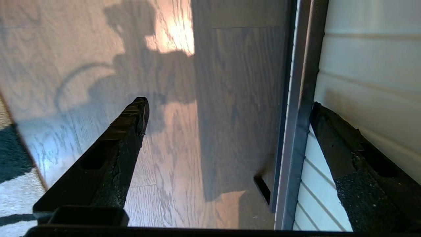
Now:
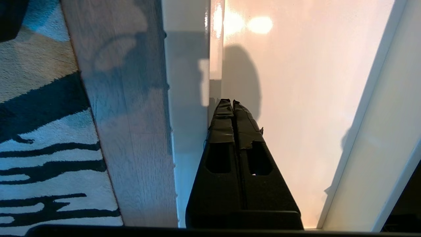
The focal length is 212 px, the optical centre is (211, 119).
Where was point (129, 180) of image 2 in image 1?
out of view
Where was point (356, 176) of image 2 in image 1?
out of view
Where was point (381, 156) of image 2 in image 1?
out of view
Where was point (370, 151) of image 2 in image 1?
out of view
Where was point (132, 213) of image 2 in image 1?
out of view
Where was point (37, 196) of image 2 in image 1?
out of view
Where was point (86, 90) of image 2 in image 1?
[28, 147]
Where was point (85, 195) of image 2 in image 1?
out of view
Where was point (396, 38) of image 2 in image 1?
out of view
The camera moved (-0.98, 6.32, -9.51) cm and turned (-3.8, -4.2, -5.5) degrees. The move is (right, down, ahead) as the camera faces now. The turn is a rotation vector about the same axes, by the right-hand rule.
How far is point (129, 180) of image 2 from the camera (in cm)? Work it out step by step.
In image 1: out of view, so can't triangulate
Estimated depth: about 63.2 cm
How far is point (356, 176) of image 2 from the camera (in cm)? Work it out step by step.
In image 1: out of view, so can't triangulate
Estimated depth: about 27.6 cm
